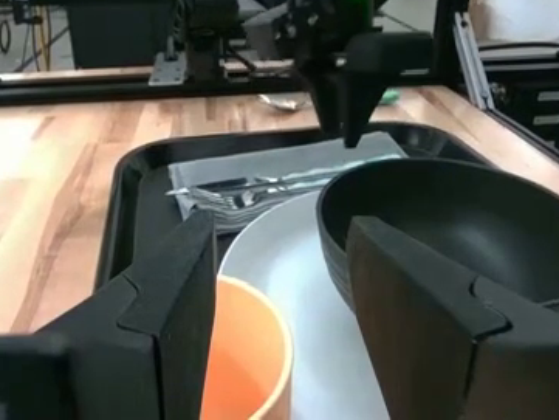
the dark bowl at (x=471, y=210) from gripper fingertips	277 mm
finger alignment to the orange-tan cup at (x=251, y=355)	4 mm left and 104 mm down
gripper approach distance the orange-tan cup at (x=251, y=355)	76 mm
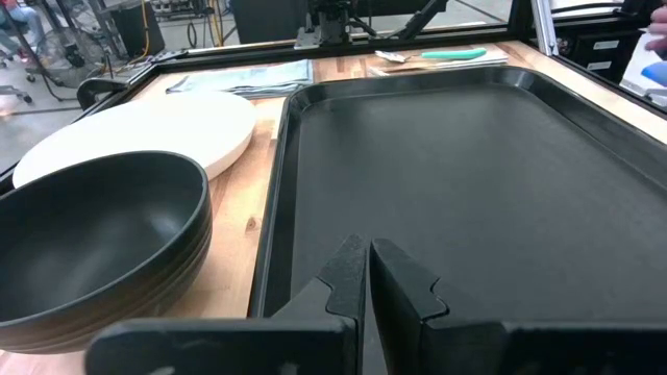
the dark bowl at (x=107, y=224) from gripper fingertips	246 mm
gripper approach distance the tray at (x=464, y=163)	244 mm
